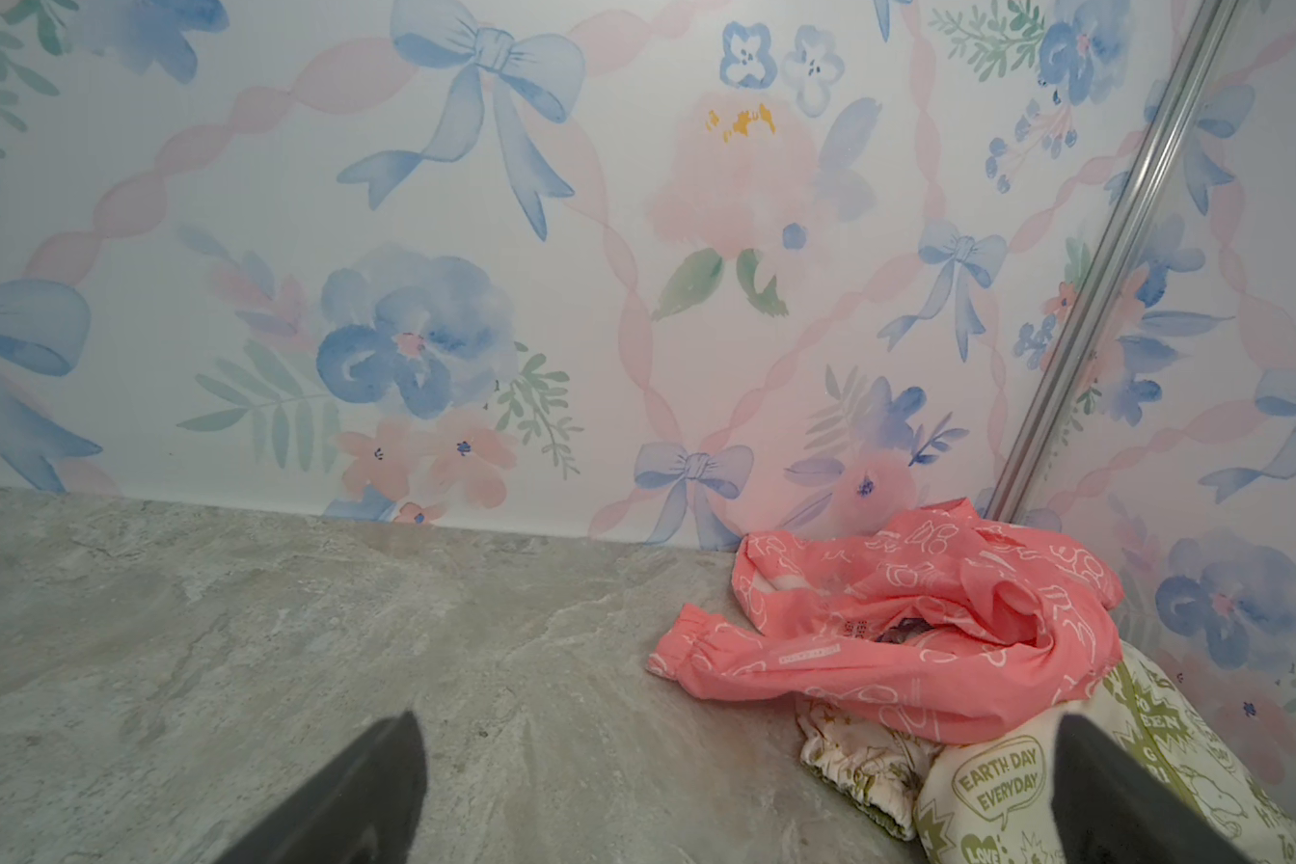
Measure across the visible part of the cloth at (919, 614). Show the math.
Real size ≈ 33.0 cm
Edge pixels: (732, 580), (1119, 652)
Apparent size = √((1119 - 732)² + (652 - 580)²) = 394 px
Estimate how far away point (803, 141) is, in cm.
65.4
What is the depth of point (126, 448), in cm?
47.4
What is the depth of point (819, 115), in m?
0.653
